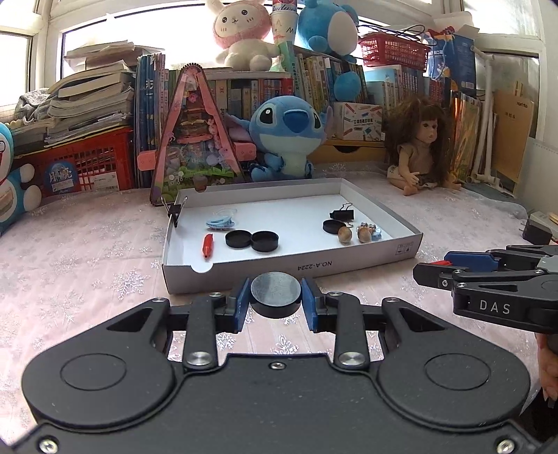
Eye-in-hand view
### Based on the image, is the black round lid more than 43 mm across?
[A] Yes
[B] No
[B] No

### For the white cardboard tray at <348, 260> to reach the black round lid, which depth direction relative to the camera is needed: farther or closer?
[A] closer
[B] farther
[A] closer

